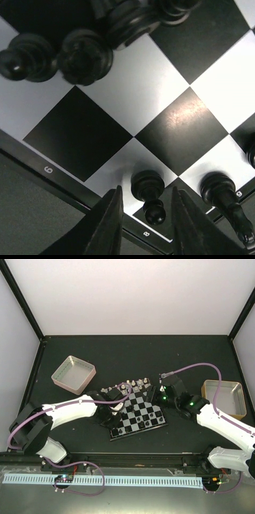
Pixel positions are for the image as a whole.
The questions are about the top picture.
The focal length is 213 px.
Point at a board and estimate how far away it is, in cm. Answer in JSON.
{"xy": [178, 125], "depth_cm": 9.2}
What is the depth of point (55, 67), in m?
0.072
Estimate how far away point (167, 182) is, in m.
0.104
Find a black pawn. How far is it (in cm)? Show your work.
Pixel: (148, 191)
Opposite edges: (146, 170), (149, 223)
Size in pixels = sqrt((149 - 146)^2 + (223 - 170)^2) = 53 px
Real size: about 2.3 cm
Depth = focal length * real size / size in pixels = 213 * 2.3 / 53 = 9.2 cm
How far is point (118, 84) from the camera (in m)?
0.081
